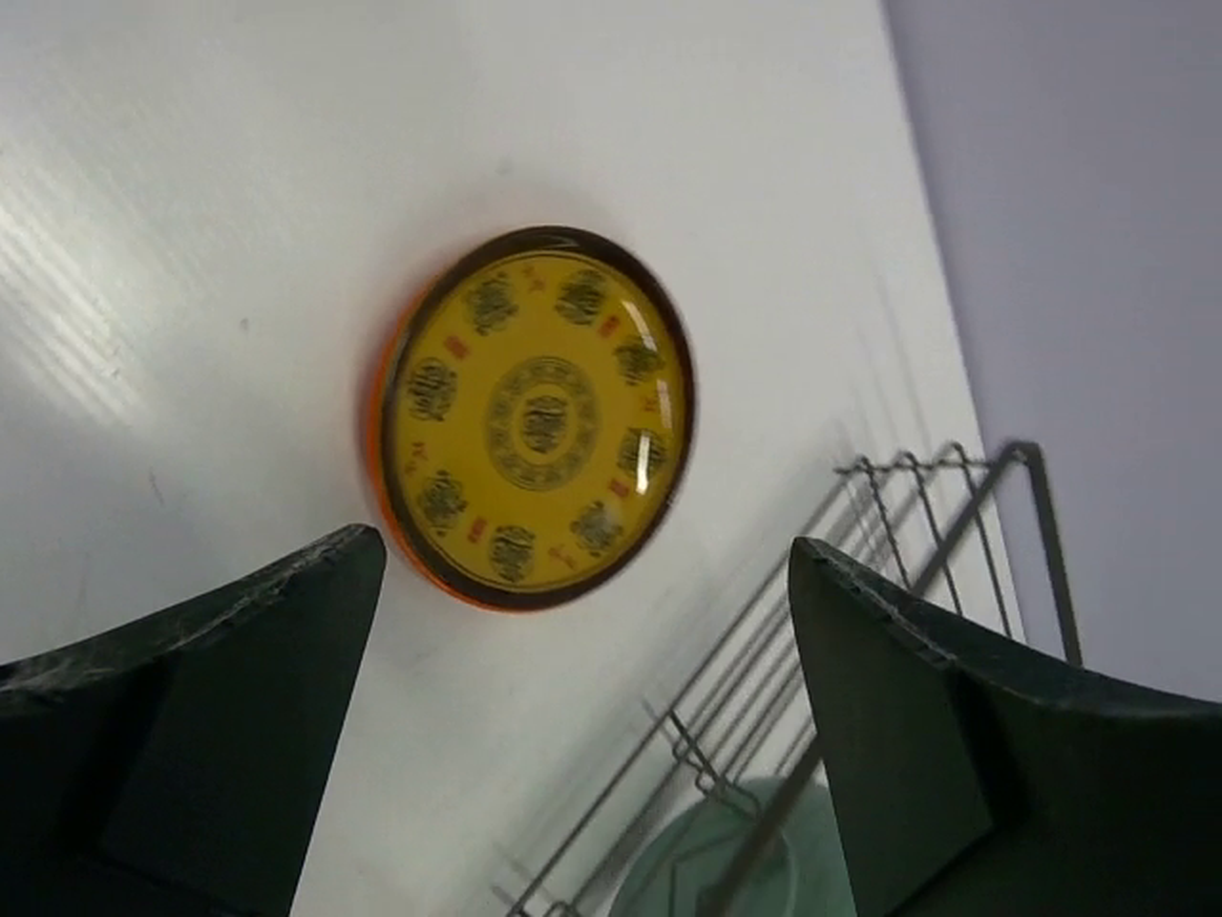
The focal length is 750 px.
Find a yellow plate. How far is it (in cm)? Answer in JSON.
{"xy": [531, 411], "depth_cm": 30.2}
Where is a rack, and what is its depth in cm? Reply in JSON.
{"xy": [913, 516], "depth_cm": 52.6}
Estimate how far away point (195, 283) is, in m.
0.23
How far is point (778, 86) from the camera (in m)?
0.38
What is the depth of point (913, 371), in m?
0.50
